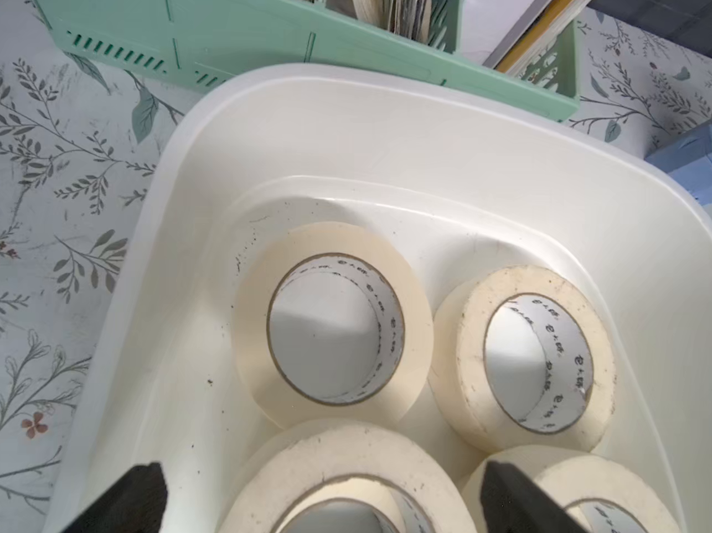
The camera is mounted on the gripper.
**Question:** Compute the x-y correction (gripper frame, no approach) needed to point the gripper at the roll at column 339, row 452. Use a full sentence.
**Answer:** The alignment correction needed for the roll at column 339, row 452 in the end effector's frame is 0.9 centimeters to the right and 4.9 centimeters down.

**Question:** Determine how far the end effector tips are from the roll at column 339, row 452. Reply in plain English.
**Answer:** Straight-line range from the fingertips to the roll at column 339, row 452: 7.0 centimeters.

